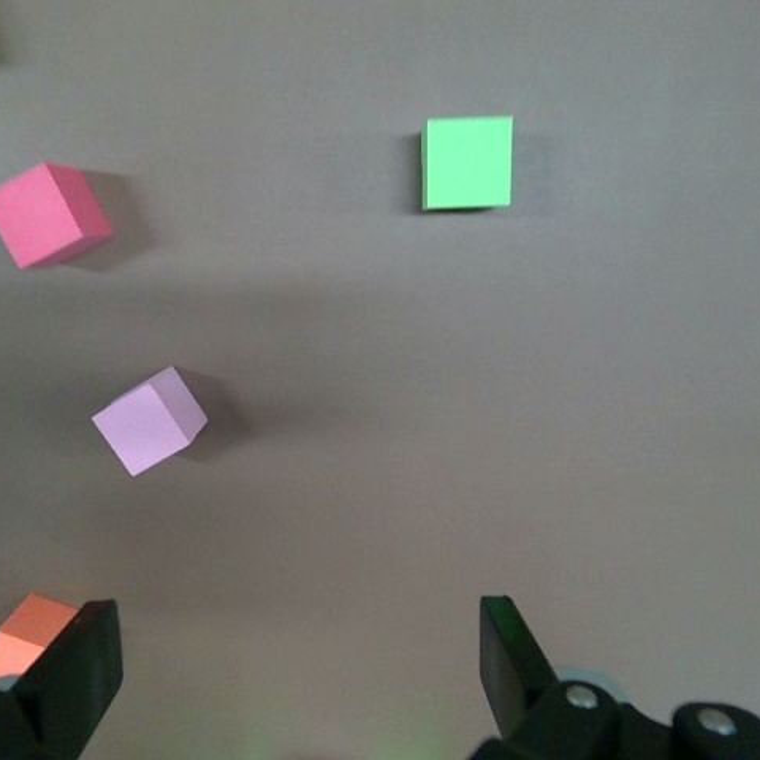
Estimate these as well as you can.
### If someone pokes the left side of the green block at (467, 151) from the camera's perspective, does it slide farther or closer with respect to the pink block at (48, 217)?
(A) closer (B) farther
B

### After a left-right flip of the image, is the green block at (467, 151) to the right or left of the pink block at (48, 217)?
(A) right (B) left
B

